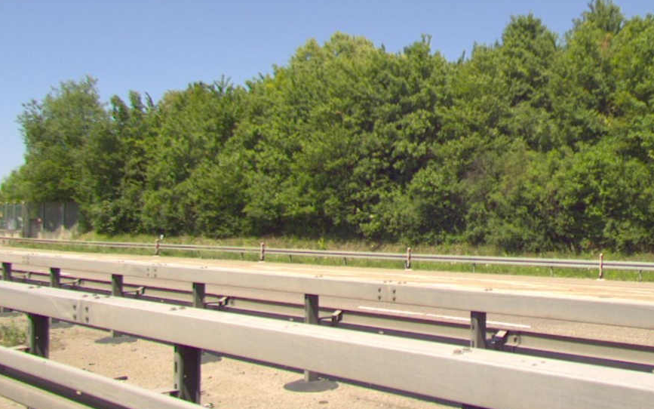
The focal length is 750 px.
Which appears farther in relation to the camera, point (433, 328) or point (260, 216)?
point (260, 216)

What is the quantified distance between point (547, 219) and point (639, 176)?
5.29 meters

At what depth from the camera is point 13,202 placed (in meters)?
83.3

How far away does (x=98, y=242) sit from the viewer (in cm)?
6416

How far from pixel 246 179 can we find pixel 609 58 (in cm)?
2554

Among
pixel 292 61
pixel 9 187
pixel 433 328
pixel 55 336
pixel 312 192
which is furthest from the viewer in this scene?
pixel 9 187

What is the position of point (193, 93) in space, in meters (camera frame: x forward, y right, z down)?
(64.27, -10.58, -8.83)

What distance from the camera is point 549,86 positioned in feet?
138

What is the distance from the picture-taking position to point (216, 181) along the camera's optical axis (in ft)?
171

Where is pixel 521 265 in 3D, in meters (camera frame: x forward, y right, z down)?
(32.57, 8.62, 2.64)

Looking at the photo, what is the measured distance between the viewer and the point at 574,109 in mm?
37475

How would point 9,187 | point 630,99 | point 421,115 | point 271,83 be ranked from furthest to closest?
point 9,187
point 271,83
point 421,115
point 630,99

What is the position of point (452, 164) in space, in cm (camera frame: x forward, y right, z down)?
(4077, 688, -214)

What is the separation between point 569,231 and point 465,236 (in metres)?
6.16

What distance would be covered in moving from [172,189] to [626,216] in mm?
34577

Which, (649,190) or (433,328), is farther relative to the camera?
(649,190)

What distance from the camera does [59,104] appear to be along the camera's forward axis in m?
72.0

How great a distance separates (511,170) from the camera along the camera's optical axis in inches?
1522

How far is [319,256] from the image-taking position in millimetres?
40940

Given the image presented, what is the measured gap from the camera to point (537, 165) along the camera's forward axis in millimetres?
37685

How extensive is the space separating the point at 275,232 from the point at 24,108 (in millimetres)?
31834

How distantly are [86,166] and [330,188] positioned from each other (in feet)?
75.4

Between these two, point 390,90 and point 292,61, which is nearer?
point 390,90
